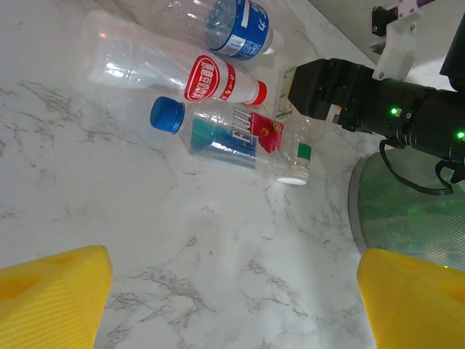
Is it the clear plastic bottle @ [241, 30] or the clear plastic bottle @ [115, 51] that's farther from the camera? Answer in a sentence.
Depth comparison of the clear plastic bottle @ [241, 30] and the clear plastic bottle @ [115, 51]: the farther is the clear plastic bottle @ [241, 30].

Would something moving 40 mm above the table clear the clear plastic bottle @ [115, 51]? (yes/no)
no

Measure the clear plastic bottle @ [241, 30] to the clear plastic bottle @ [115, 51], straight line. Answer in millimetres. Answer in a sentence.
From the clear plastic bottle @ [241, 30] to the clear plastic bottle @ [115, 51] it is 144 mm.

